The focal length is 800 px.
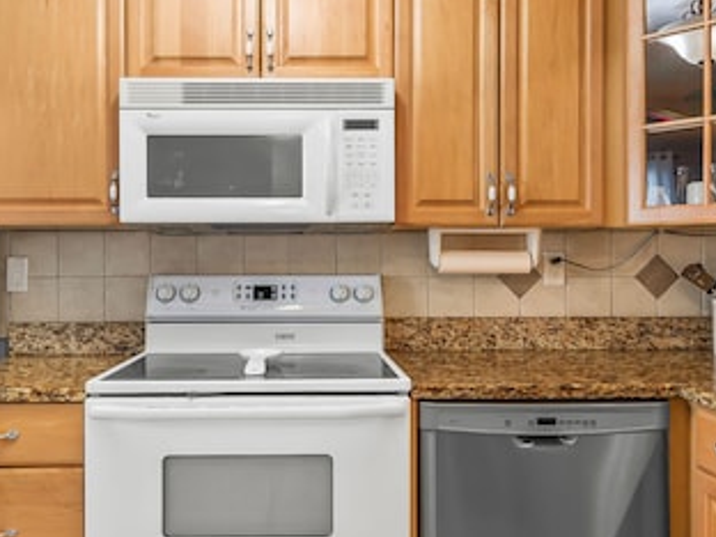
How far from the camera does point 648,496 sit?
1817 mm

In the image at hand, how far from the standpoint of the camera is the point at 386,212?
6.76 feet

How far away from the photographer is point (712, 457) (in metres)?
1.71

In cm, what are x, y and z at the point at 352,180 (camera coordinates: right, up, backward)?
(-2, 23, -205)

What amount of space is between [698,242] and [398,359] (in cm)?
101

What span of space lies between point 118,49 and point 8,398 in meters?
0.94

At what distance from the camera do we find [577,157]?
217 centimetres

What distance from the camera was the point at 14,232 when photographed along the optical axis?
2.38 meters

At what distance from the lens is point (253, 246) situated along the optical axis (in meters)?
2.40

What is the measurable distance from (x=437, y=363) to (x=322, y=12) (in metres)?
0.99

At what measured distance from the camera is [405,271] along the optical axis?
2.44m

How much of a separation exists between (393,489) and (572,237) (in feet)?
3.52

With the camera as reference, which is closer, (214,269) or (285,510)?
(285,510)

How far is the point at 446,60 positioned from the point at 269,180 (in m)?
0.57

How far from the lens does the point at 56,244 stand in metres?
2.38

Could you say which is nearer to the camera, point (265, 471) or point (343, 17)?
point (265, 471)

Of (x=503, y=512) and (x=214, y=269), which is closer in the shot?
(x=503, y=512)

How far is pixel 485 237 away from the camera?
2.36 m

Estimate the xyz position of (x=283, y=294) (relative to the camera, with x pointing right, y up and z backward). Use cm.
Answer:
(-22, -8, -231)

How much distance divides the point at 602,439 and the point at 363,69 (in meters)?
1.10

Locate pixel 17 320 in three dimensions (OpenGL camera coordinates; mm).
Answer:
(-1027, -155, -2358)
